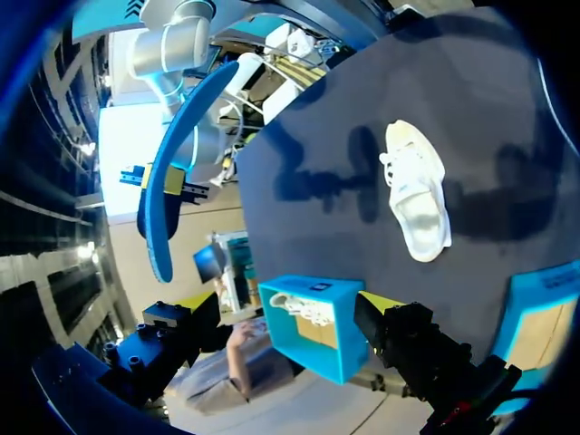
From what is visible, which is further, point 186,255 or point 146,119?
point 186,255

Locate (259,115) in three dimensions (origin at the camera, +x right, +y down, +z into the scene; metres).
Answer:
(-0.337, -1.254, 1.998)

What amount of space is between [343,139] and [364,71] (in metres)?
0.220

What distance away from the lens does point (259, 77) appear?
2.076 metres

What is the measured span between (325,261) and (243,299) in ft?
4.740

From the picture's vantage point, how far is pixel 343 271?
1.781 ft

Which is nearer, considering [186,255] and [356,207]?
[356,207]

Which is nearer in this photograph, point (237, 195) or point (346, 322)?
point (346, 322)

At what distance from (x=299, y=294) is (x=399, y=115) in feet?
1.735

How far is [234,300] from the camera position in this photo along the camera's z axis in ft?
5.434

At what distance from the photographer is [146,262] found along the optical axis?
1.757m

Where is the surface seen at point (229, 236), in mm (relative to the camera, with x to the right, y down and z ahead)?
(-544, 140, 1727)

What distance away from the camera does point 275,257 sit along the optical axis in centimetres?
82.8

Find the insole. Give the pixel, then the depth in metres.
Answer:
(160, 199), 0.141 metres

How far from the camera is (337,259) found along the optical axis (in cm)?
55.8

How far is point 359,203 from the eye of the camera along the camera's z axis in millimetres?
476

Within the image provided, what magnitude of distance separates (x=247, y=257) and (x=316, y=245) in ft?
4.404

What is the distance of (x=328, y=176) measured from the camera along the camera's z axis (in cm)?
54.4
